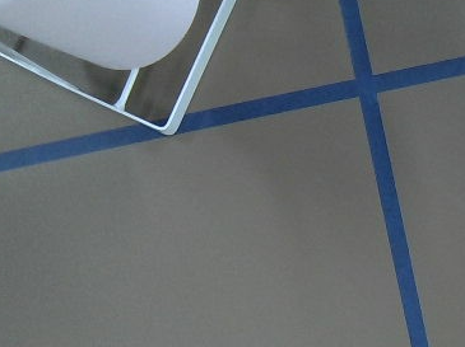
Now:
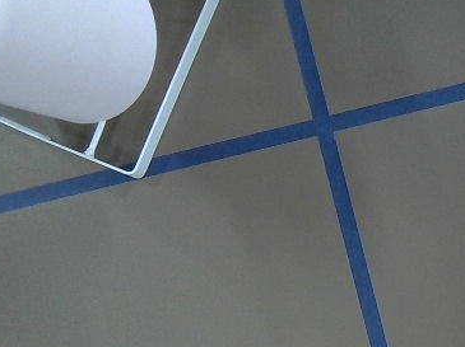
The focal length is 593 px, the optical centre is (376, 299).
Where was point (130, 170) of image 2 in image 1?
[162, 126]
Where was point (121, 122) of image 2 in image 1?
[154, 73]
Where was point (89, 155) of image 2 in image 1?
[120, 108]
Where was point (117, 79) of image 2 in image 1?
[160, 19]
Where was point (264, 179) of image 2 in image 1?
[301, 141]
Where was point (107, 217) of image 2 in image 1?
[136, 175]
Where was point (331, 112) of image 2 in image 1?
[375, 72]
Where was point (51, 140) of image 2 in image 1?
[80, 90]
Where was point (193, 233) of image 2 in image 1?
[224, 195]
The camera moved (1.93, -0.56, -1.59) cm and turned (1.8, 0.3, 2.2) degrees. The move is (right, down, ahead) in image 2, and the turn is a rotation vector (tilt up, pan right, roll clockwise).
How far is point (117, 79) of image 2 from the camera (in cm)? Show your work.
Same point in image 1: (160, 19)
Lens distortion: small
Corrected for the turn = (160, 19) rotated by (-1.8, -0.3, -2.2) degrees = (149, 49)
Disparity in x = 149 - 117 = 32 px
Pixels from centre = 149 - 376 = -227 px
Depth = (focal length × move right - pixels from centre × move ahead) / disparity = (593 × 1.93 - (-227) × (-1.59)) / 32 = (1144.49 - 360.93) / 32 = 783.56 / 32 = 24.5 cm
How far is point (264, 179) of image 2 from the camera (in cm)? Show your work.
Same point in image 1: (301, 141)
Lens distortion: small
Corrected for the turn = (301, 141) rotated by (-1.8, -0.3, -2.2) degrees = (293, 164)
Disparity in x = 293 - 264 = 29 px
Pixels from centre = 293 - 376 = -83 px
Depth = (focal length × move right - pixels from centre × move ahead) / disparity = (593 × 1.93 - (-83) × (-1.59)) / 29 = (1144.49 - 131.97) / 29 = 1012.52 / 29 = 34.9 cm
